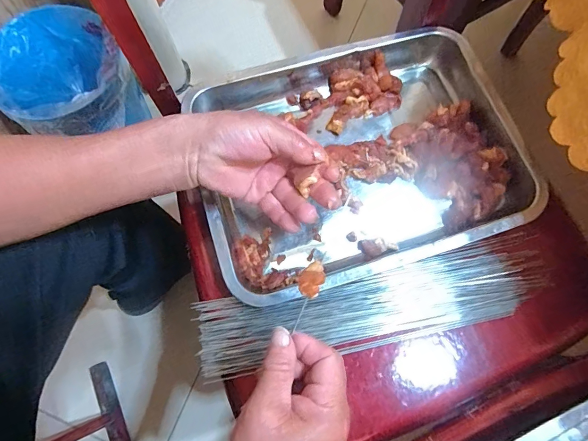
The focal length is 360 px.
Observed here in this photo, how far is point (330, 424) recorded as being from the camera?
23.3 cm

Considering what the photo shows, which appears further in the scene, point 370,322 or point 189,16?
point 189,16

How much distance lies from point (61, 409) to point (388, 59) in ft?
2.769

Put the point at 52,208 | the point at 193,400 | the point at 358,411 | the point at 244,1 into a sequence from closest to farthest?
the point at 52,208 → the point at 358,411 → the point at 193,400 → the point at 244,1

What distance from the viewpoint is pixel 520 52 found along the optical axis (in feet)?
3.464

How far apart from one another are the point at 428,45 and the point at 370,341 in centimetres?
37.4

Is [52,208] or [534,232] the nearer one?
[52,208]

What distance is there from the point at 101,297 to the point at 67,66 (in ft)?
1.613

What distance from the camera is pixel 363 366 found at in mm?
365

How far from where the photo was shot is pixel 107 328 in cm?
76.1

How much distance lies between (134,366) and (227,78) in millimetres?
630

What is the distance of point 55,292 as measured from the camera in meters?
0.382

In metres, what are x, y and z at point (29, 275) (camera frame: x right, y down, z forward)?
(-0.258, 0.054, 0.356)

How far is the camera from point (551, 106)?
1.294ft

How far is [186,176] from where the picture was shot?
314 mm

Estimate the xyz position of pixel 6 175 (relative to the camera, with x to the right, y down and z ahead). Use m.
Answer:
(-0.215, -0.034, 0.273)

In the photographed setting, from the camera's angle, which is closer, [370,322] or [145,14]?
[370,322]

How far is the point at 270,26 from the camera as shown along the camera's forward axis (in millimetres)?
1133

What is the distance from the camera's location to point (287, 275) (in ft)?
1.255

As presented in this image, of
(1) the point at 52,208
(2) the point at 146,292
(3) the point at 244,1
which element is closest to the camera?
(1) the point at 52,208

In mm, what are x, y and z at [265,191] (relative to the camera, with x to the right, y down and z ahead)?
(-27, -27, 346)

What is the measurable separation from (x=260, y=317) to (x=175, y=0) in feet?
3.527

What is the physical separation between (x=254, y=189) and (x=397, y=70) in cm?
27.6
